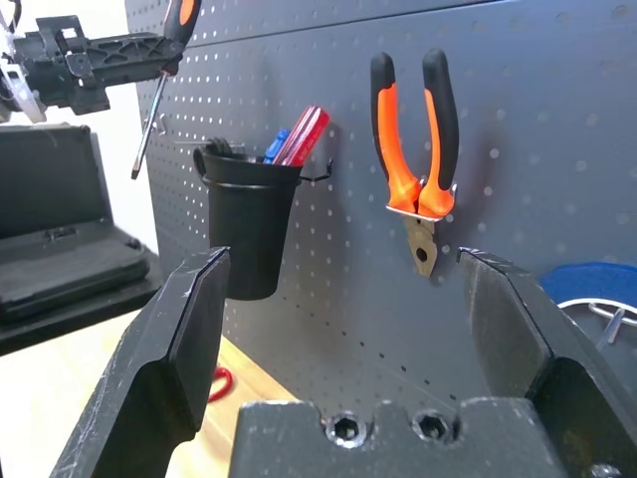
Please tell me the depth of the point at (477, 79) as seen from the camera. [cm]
Its depth is about 25.0 cm.

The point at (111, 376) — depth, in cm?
Somewhere near 7.3 cm.

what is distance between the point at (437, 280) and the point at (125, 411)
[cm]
About 26.6 cm apart.

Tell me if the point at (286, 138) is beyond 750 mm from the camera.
nope

